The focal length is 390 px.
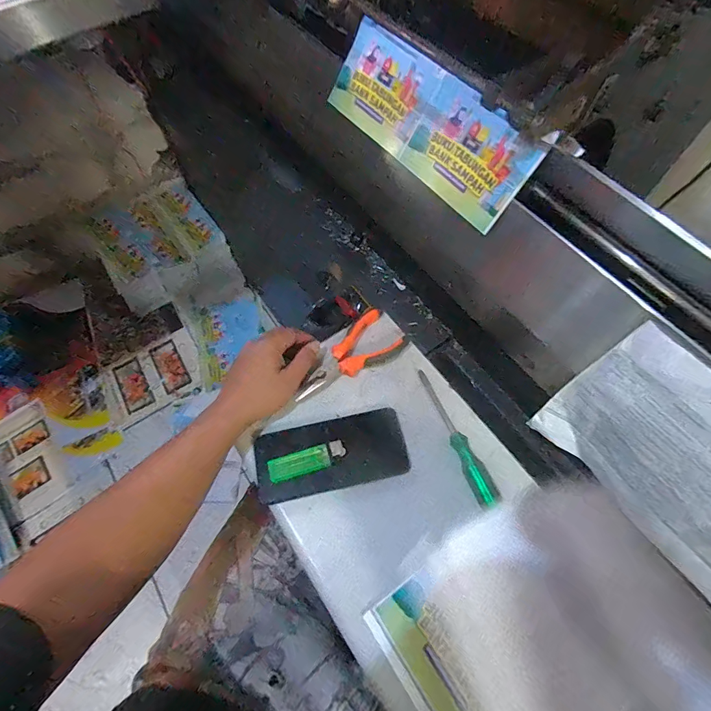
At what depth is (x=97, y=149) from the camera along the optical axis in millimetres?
1082

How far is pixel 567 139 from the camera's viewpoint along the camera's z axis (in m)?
0.363

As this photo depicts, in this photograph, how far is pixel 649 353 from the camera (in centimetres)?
36.4

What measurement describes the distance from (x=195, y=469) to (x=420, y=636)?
0.260m

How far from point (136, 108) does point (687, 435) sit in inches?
54.16

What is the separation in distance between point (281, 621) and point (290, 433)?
21.5 centimetres

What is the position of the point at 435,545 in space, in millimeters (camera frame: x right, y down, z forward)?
(79, 188, 382)

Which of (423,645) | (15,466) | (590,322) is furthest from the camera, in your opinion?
(15,466)

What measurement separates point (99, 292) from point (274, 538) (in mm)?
1169

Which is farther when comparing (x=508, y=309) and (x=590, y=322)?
(x=508, y=309)

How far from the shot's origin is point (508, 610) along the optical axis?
33.7cm

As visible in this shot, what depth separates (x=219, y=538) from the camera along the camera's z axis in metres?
0.524

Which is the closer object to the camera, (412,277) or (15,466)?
(412,277)

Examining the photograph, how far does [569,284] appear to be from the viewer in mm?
561

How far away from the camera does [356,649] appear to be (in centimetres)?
36.1

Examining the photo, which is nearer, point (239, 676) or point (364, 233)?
point (239, 676)

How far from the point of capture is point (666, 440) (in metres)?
0.382

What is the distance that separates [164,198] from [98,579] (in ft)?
4.232

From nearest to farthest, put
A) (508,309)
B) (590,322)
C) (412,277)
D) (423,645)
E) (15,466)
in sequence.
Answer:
(423,645) → (590,322) → (508,309) → (412,277) → (15,466)

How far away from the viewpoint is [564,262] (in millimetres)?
562

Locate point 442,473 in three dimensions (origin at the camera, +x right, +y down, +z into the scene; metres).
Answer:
(0.093, 0.125, 0.411)

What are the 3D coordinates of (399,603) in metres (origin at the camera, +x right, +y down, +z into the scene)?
(0.041, 0.234, 0.364)

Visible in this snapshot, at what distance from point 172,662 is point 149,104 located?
1.286 meters
